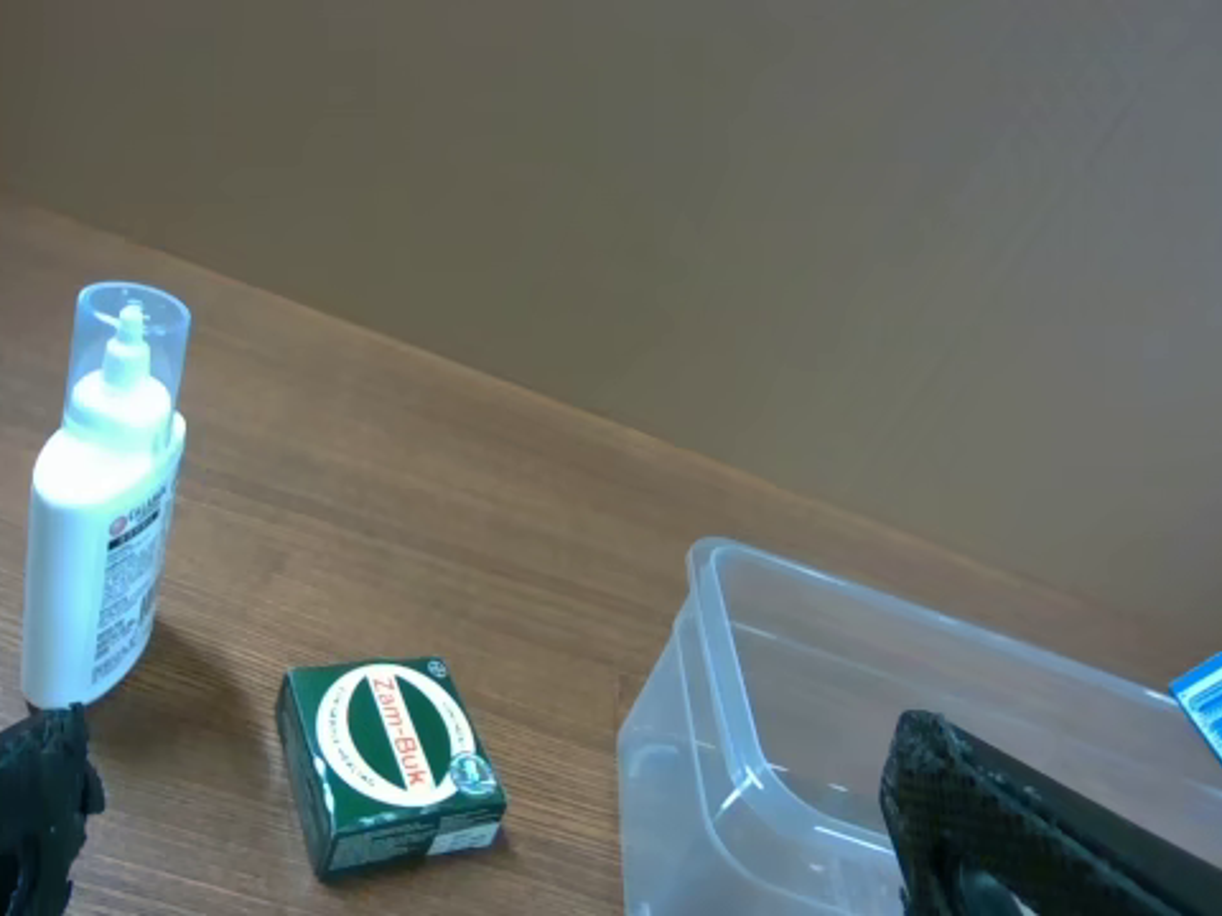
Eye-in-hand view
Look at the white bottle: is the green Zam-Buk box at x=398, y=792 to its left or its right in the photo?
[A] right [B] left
A
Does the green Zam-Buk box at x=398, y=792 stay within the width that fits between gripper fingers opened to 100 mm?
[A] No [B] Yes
B
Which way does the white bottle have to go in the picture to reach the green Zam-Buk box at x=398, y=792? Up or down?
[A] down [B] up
A
